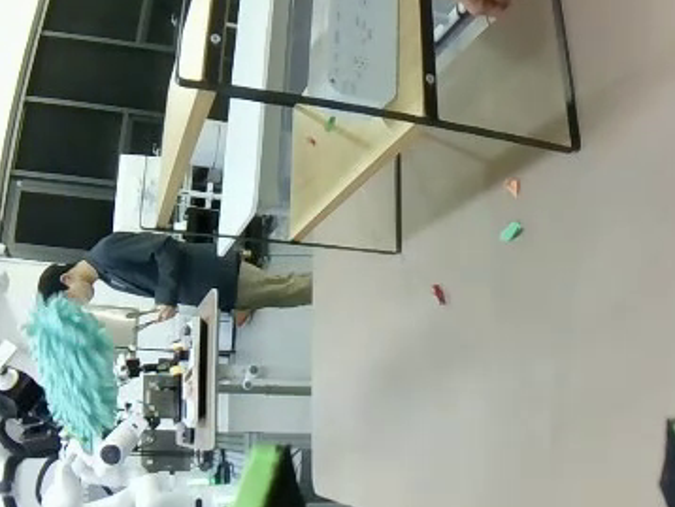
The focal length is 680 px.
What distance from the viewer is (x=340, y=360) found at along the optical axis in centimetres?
115.4

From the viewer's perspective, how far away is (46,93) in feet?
17.019

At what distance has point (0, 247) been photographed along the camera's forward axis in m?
5.155

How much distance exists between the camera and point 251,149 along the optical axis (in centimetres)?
209.3

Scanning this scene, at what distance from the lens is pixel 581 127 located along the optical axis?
59.2cm

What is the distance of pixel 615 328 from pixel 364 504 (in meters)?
0.607

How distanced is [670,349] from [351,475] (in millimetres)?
694

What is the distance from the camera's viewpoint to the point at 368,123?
2.169 feet

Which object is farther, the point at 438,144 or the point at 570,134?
the point at 438,144

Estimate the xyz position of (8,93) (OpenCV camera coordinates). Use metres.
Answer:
(-2.714, -1.292, 5.025)

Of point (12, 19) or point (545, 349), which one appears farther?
point (12, 19)

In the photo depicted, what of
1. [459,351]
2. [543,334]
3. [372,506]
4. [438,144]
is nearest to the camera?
[543,334]

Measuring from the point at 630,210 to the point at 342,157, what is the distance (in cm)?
31.9

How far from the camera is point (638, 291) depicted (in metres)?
0.506

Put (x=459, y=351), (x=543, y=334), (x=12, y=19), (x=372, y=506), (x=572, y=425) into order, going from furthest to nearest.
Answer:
1. (x=12, y=19)
2. (x=372, y=506)
3. (x=459, y=351)
4. (x=543, y=334)
5. (x=572, y=425)

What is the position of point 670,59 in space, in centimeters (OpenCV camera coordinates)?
(26.5, -15.7, 48.5)

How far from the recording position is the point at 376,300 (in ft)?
3.354

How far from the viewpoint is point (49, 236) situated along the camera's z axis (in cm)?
532.9

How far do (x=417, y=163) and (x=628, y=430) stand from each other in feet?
1.706

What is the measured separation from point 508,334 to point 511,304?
32mm

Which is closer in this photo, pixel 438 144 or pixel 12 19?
pixel 438 144

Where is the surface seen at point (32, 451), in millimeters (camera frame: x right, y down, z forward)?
(-494, 314, 987)

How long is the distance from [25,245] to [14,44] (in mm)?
1671
